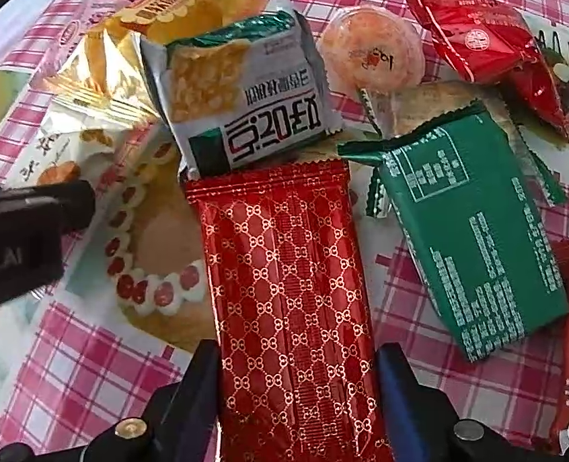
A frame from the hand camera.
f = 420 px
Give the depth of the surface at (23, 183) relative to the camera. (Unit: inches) Maybe 7.5 in.
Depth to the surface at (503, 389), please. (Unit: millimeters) 118 mm.
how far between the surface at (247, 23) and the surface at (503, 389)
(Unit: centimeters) ~16.0 cm
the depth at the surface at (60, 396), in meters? It's 0.135 m away.
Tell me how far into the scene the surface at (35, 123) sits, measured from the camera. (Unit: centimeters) Roughly 21.3 cm.
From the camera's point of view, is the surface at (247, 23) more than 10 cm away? Yes.
